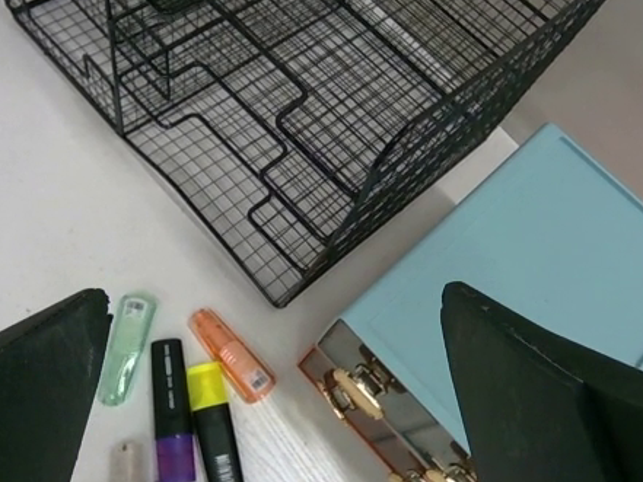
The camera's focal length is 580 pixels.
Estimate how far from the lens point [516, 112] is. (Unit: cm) Approx. 60.9 cm
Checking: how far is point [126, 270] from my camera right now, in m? Approx. 0.467 m
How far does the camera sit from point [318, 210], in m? Approx. 0.529 m
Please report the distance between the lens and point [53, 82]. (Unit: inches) Approx. 20.6 in
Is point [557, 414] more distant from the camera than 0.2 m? No
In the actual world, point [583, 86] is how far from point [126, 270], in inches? Approx. 17.4 in
